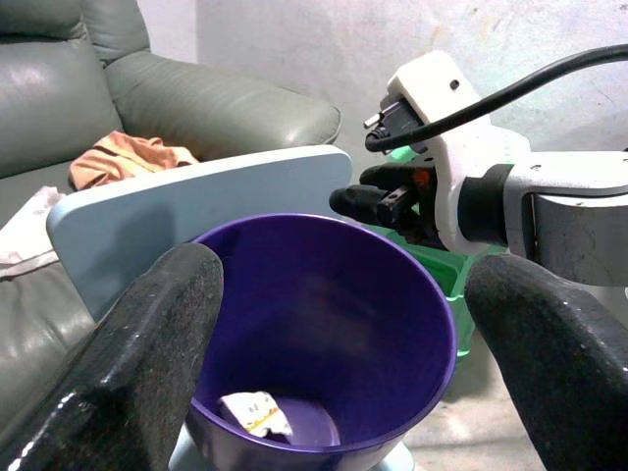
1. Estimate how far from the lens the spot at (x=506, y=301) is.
0.085 meters
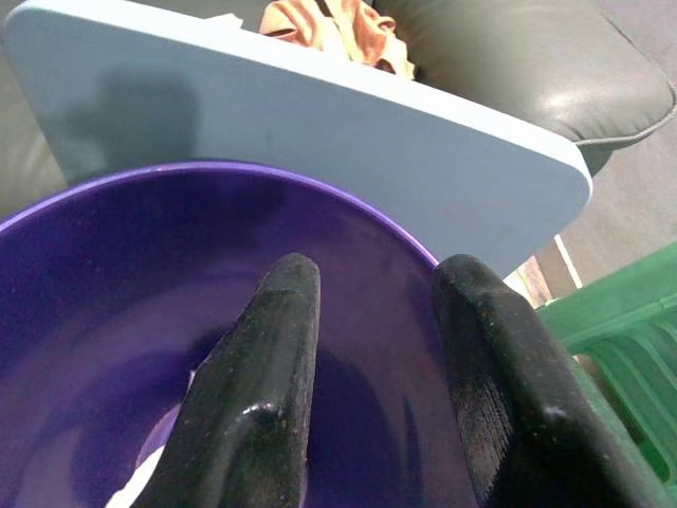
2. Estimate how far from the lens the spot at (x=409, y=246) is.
0.258 meters
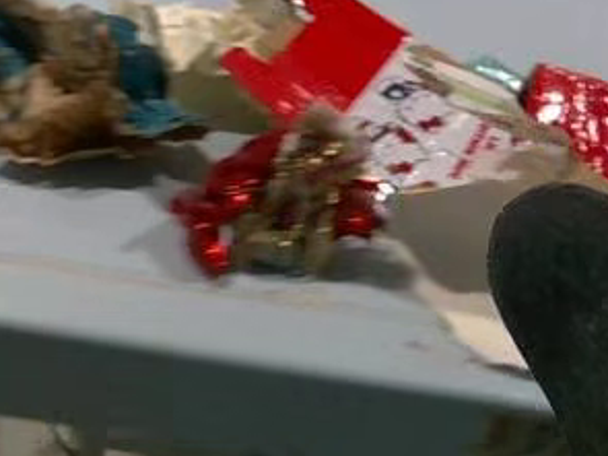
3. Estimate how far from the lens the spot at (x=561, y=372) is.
0.095 meters
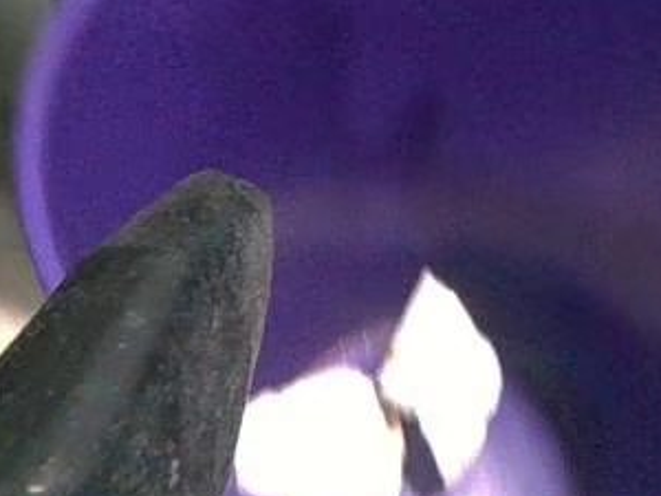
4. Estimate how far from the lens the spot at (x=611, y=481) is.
0.464 meters
